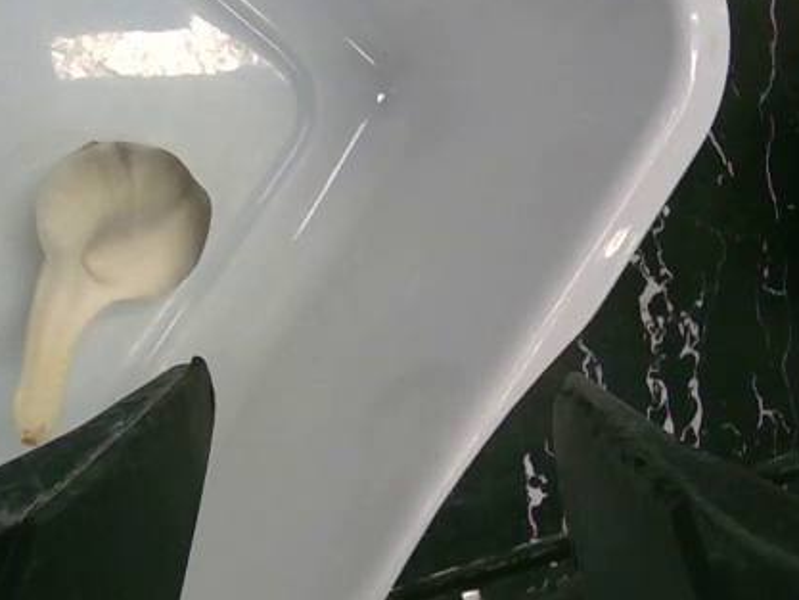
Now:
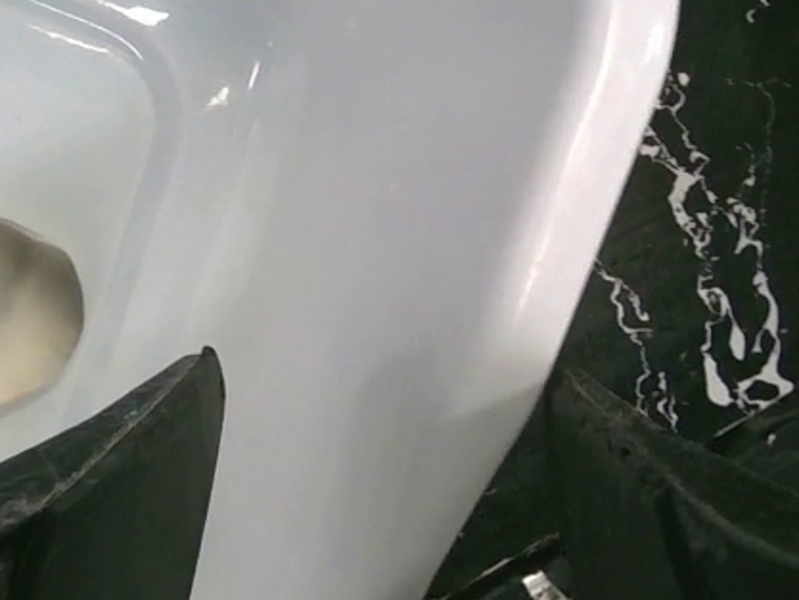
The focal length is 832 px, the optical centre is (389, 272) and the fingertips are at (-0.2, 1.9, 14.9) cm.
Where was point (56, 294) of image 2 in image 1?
[195, 226]
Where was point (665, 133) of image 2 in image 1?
[646, 247]
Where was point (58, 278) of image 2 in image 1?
[201, 214]
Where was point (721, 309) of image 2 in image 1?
[660, 399]
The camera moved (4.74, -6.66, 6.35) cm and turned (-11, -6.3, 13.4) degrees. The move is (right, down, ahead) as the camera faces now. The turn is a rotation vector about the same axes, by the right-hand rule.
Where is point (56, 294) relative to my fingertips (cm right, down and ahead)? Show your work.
In image 1: (195, 226)
Lens distortion: small
With the camera's turn undone = (195, 226) rotated by (11, 6.3, -13.4) degrees = (261, 102)
Parallax in x = 261 - 56 = 205 px
Pixels from centre = 261 - 389 = -128 px
Depth = (focal length * move right - pixels from centre * move ahead) / parallax = (832 * 4.74 - (-128) * 6.35) / 205 = (3943.68 - (-812.8)) / 205 = 4756.48 / 205 = 23.2 cm
Right of the camera = (x - centre x) * depth / focal length = (56 - 389) * 23.2 / 832 = -9.3 cm
Down from the camera = (y - centre y) * depth / focal length = (294 - 272) * 23.2 / 832 = 0.6 cm
From the fingertips = (right, down, depth) - fingertips = (-9.3, 0.6, 23.2) - (-0.2, 1.9, 14.9) = (-9.1, -1.3, 8.3) cm
Between the fingers? no
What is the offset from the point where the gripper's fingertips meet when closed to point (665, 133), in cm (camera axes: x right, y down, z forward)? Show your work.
In image 1: (646, 247)
Lens distortion: small
With the camera's turn undone = (646, 247) rotated by (11, 6.3, -13.4) degrees = (726, 6)
Parallax in y = 6 - 133 = -127 px
Pixels from centre = 6 - 272 = -266 px
Depth = (focal length * move down - pixels from centre * move ahead) / parallax = (832 * (-6.66) - (-266) * 6.35) / (-127) = (-5541.12 - (-1689.1)) / (-127) = -3852.02 / (-127) = 30.3 cm
Right of the camera = (x - centre x) * depth / focal length = (665 - 389) * 30.3 / 832 = 10.1 cm
Down from the camera = (y - centre y) * depth / focal length = (133 - 272) * 30.3 / 832 = -5.1 cm
From the fingertips = (right, down, depth) - fingertips = (10.1, -5.1, 30.3) - (-0.2, 1.9, 14.9) = (10.3, -7.0, 15.4) cm
Between the fingers? no
